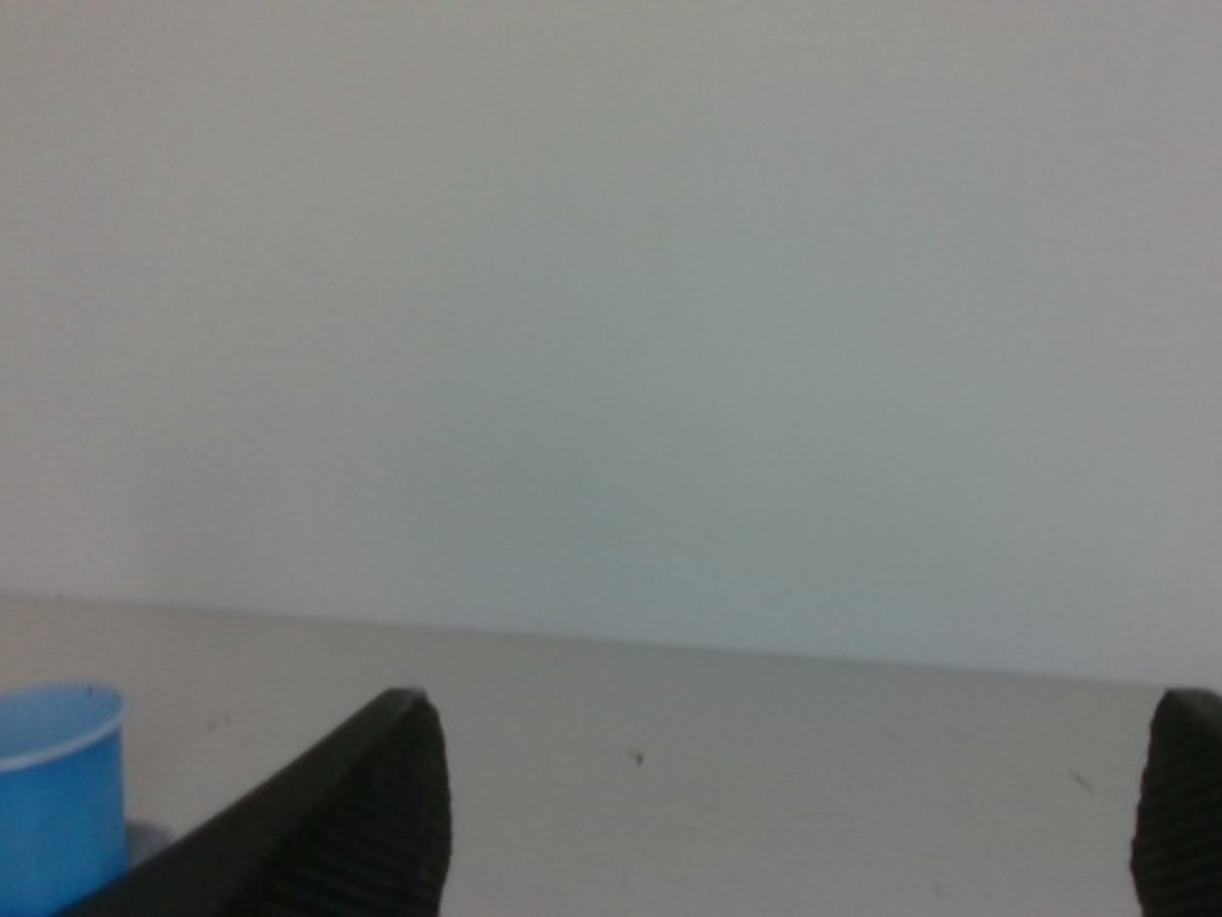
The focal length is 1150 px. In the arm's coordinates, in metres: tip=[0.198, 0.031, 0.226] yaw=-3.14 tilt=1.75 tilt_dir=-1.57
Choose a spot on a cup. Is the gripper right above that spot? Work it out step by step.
Cup: at (24, 760)
Spot straight below the gripper: below the picture
Error right in the picture: about -0.263 m
Error up in the picture: about 0.260 m
Picture right, in the arm's axes = (cos(yaw), sin(yaw)) = (cos(-3.14), sin(-3.14)) = (-1.000, -0.002)
Picture up, in the arm's axes = (-sin(yaw), cos(yaw)) = (0.002, -1.000)
Move = error right * picture right + error up * picture up = -0.263 * (-1.000, -0.002) + 0.260 * (0.002, -1.000) = (0.264, -0.259) m
Goal = tip + move = (0.198, 0.031) + (0.264, -0.259) = (0.462, -0.228) m
Length of the move = sqrt(0.264^2 + (-0.259)^2) = 0.370 m
Lined up (within 0.02 m)? 0.370 >= 0.02, so no
